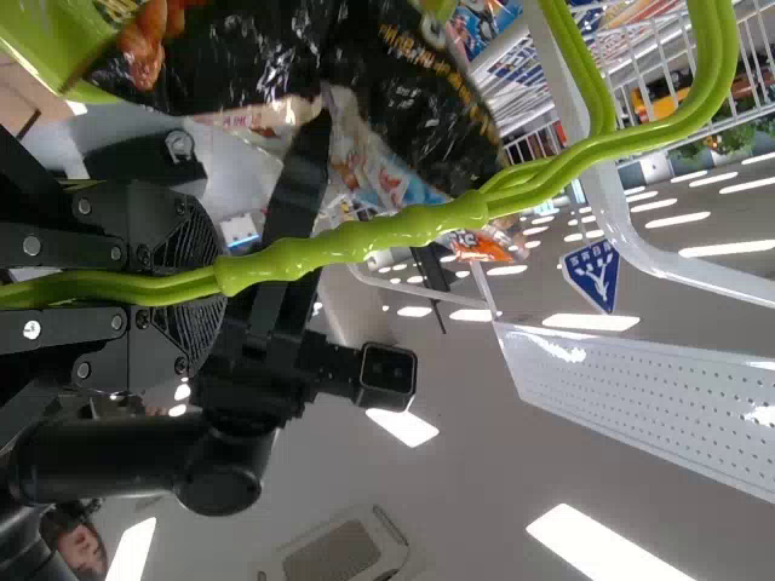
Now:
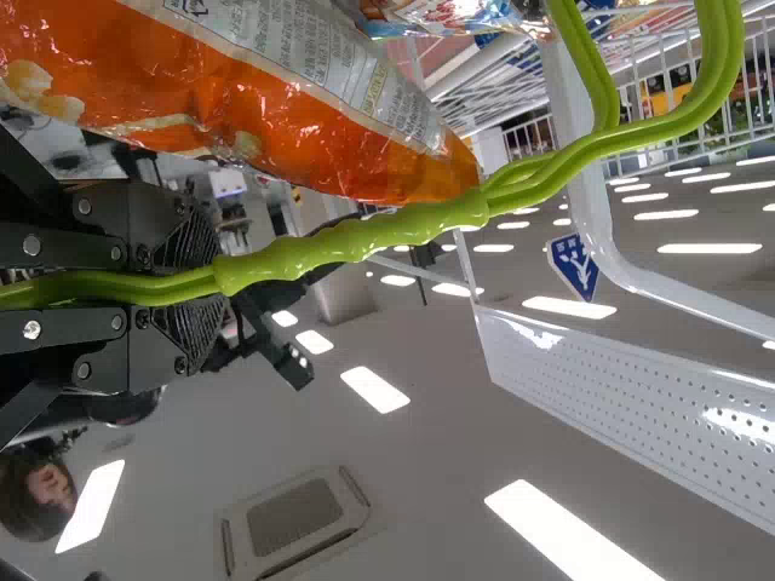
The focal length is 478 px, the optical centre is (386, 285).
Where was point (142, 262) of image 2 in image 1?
on the gripper
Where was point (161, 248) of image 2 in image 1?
on the gripper
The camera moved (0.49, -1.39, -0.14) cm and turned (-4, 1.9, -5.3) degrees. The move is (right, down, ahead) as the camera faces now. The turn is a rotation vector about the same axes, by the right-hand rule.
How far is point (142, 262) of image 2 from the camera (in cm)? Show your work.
Same point in image 1: it moves with the camera, so can't triangulate
Estimated depth ≈ 14.7 cm
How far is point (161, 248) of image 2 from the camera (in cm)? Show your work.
Same point in image 1: it moves with the camera, so can't triangulate
Estimated depth ≈ 15.5 cm
